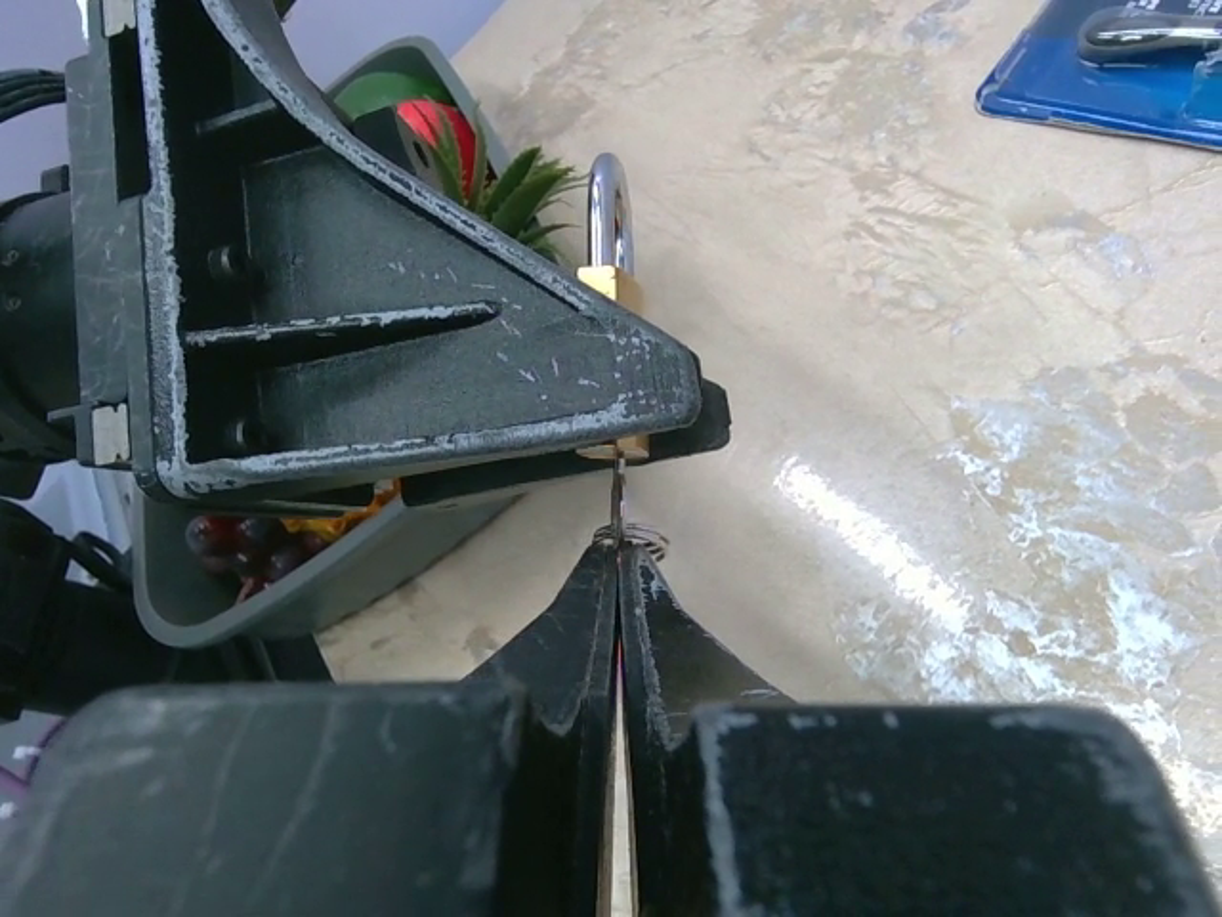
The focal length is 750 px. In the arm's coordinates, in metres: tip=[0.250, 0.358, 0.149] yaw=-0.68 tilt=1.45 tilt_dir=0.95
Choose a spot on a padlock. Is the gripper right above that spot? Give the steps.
Padlock: at (608, 272)
Where the gripper would land: (619, 560)
Offset right in the image: about 0.020 m
Offset up in the image: about 0.032 m
Image right, in the arm's axes = (cos(yaw), sin(yaw)) = (cos(-0.68), sin(-0.68)) = (0.778, -0.629)
Image up, in the arm's axes = (-sin(yaw), cos(yaw)) = (0.629, 0.778)
Move = offset right * image right + offset up * image up = 0.020 * (0.778, -0.629) + 0.032 * (0.629, 0.778) = (0.036, 0.012) m
Goal = tip + move = (0.250, 0.358) + (0.036, 0.012) = (0.286, 0.370) m
Length of the move = sqrt(0.036^2 + 0.012^2) = 0.038 m
Lined up (within 0.02 m)? 0.038 >= 0.02, so no
